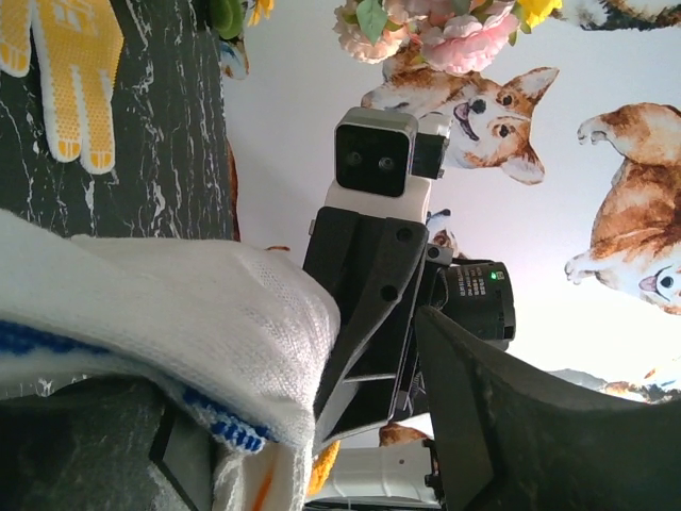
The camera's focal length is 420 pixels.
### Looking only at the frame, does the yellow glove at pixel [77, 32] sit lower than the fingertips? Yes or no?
No

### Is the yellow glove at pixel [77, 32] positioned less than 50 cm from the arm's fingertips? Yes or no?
Yes

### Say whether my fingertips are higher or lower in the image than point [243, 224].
Lower

